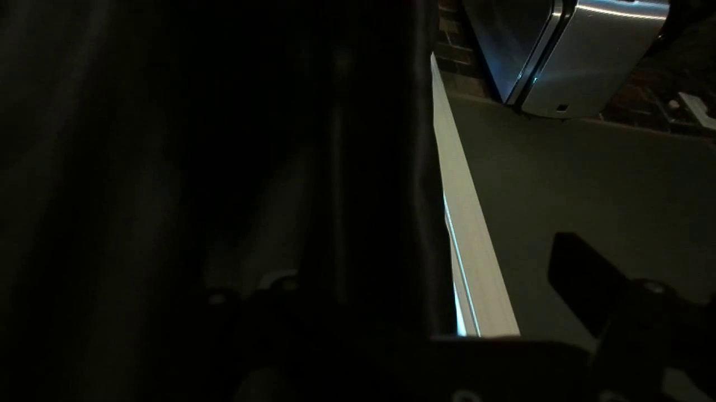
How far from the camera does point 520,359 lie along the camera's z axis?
8.9 cm

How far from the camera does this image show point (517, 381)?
83 millimetres

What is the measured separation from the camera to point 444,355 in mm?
82

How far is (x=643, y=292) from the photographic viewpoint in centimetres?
11.4

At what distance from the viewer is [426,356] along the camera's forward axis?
0.261 ft
